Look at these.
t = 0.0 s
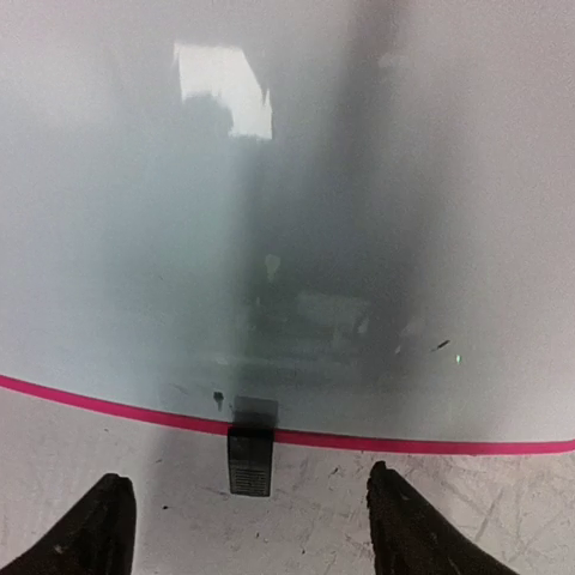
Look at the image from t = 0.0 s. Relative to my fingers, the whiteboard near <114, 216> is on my left.
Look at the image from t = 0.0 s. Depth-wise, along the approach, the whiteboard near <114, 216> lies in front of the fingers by 3.5 cm.
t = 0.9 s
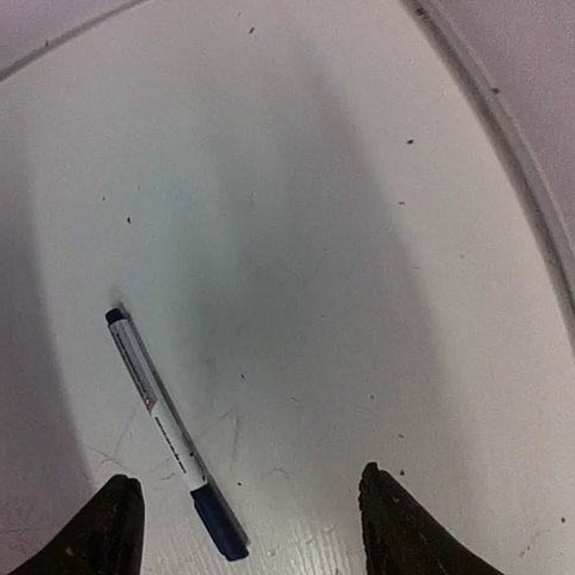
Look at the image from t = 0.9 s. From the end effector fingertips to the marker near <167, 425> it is 11.7 cm.
